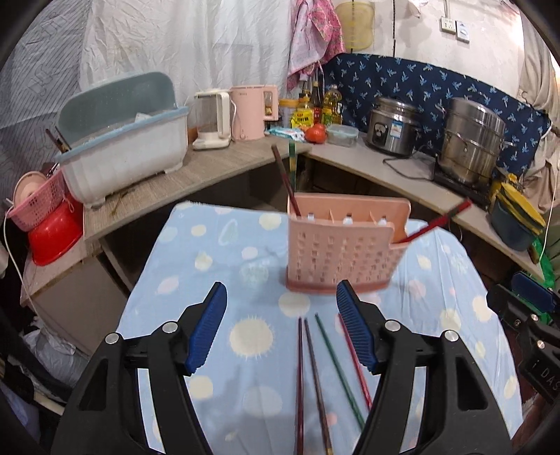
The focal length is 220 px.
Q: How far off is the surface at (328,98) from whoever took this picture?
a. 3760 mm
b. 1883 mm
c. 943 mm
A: c. 943 mm
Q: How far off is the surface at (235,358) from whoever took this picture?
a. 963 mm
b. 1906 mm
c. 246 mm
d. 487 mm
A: c. 246 mm
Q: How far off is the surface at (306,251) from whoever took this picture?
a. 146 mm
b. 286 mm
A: b. 286 mm
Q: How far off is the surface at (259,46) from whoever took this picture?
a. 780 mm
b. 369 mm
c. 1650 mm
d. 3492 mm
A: a. 780 mm
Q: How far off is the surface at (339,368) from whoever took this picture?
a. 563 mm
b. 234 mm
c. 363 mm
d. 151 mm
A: b. 234 mm
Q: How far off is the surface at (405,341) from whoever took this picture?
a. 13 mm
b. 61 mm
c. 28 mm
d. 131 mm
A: b. 61 mm
